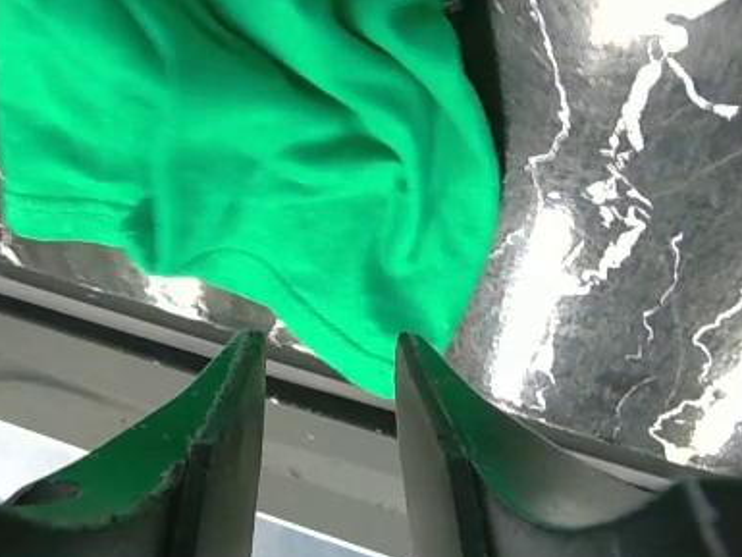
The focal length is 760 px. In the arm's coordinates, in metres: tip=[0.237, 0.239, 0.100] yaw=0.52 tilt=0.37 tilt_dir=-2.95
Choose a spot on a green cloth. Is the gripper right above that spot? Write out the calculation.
Green cloth: pixel (234, 99)
Spot straight below the gripper: (426, 148)
Offset right in the picture ≈ -0.054 m
Offset up in the picture ≈ 0.007 m
Picture right, in the arm's axes = (cos(yaw), sin(yaw)) = (cos(0.52), sin(0.52)) = (0.868, 0.497)
Picture up, in the arm's axes = (-sin(yaw), cos(yaw)) = (-0.497, 0.868)
Move = offset right × picture right + offset up × picture up = -0.054 × (0.868, 0.497) + 0.007 × (-0.497, 0.868) = (-0.050, -0.021) m
Target = tip + move = (0.237, 0.239) + (-0.050, -0.021) = (0.187, 0.218) m
Distance to move = √((-0.050)² + (-0.021)²) = 0.054 m
Lined up (within 0.02 m)? 0.054 ≥ 0.02, so no
